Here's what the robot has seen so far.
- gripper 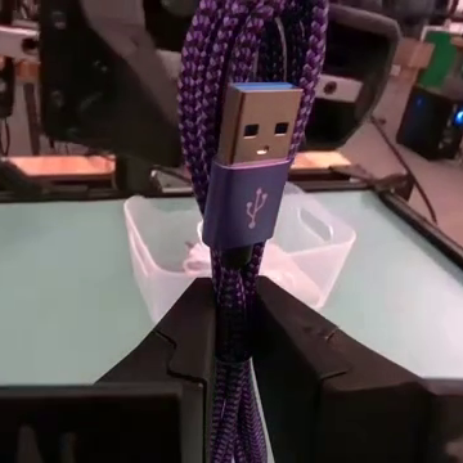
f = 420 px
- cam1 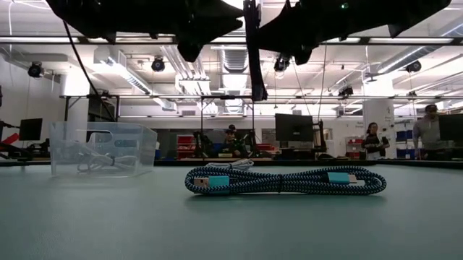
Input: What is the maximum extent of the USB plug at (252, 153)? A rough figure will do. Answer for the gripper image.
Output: about 0.03 metres
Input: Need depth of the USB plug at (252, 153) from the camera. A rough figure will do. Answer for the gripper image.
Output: about 0.08 metres
